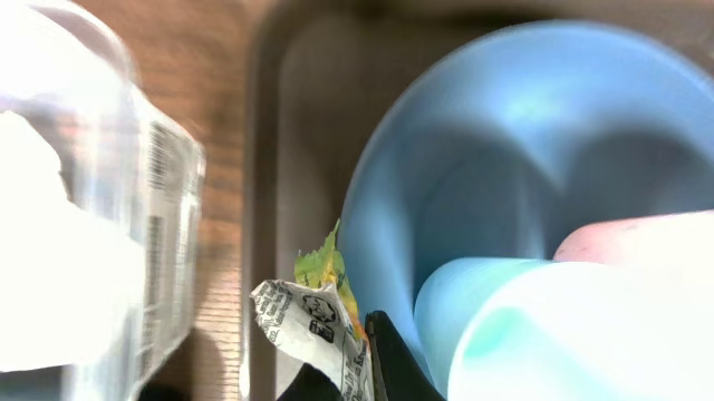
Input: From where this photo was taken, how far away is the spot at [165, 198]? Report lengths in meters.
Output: 0.133 m
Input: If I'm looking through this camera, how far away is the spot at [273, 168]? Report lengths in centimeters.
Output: 18.3 cm
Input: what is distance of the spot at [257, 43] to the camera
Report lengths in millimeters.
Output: 183 mm
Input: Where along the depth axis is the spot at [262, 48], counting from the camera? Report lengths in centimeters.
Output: 18.3 cm
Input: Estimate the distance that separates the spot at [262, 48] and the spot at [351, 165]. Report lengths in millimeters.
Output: 75 mm
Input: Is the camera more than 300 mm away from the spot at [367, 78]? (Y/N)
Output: N
